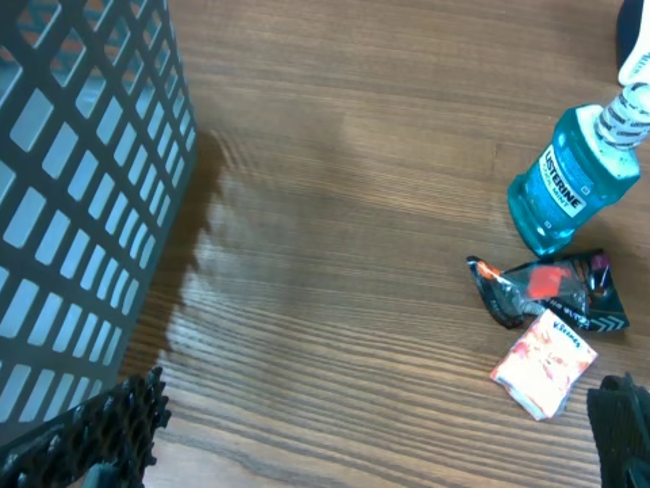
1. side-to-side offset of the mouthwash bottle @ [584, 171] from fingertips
Roughly 15.0 cm to the right for the mouthwash bottle @ [584, 171].
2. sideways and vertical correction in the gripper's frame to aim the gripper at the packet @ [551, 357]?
The in-plane displacement from the gripper axis to the packet @ [551, 357] amounts to 13.9 cm to the right and 16.0 cm down.
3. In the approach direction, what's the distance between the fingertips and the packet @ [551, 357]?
That'd be 20.3 cm.
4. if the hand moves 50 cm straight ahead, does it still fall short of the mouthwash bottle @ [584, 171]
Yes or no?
no
